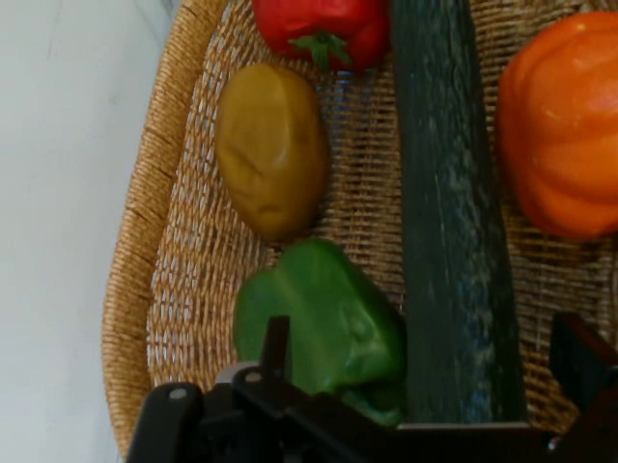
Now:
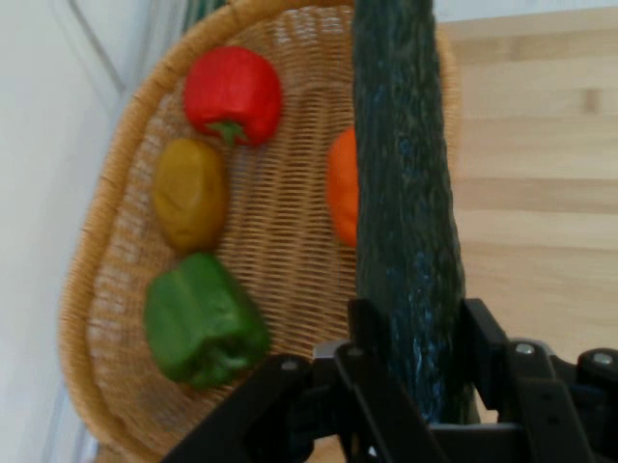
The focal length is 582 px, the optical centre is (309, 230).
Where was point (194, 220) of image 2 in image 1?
[283, 189]
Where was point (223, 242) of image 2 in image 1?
[324, 217]
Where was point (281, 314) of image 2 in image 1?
hidden
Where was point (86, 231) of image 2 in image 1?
[131, 210]
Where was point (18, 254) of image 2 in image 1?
[54, 233]
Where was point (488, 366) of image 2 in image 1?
on the gripper
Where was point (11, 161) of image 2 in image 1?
[32, 111]
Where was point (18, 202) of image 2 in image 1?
[48, 164]
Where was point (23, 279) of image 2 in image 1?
[63, 264]
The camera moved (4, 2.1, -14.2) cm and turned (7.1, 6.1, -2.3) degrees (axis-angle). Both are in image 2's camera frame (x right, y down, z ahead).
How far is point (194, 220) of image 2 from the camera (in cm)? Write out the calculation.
Same point in image 1: (283, 189)
Lens distortion: small
With the camera's turn undone = (283, 189) rotated by (-7.1, -6.1, 2.3) degrees = (221, 259)
Shift in y = 259 - 220 = 39 px
Pixels from centre = 259 - 230 = 29 px
Depth = (focal length * move down - pixels from centre * move ahead) / shift = (582 * 2.1 - 29 * (-14.2)) / 39 = (1222.2 - (-411.8)) / 39 = 1634 / 39 = 41.9 cm
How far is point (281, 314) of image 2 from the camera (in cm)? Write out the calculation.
Same point in image 1: hidden, so can't triangulate
Depth by eye ≈ 41.6 cm
